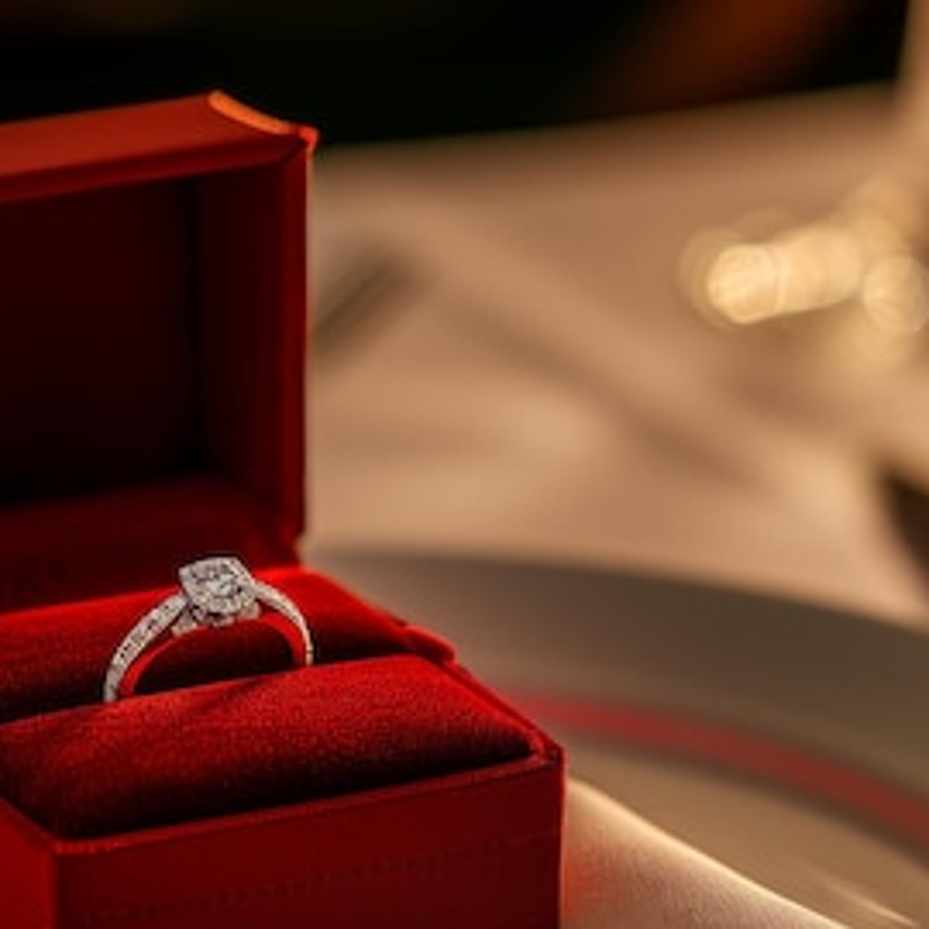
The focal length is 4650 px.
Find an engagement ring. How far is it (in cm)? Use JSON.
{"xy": [204, 610], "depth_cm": 44.0}
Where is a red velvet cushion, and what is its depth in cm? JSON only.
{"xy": [194, 707], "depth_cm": 42.5}
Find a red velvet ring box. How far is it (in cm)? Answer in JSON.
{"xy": [53, 524], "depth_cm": 48.1}
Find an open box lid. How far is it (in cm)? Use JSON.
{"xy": [18, 359], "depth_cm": 48.4}
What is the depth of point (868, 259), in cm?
68.0
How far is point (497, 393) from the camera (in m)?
0.62
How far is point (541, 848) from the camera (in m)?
0.42
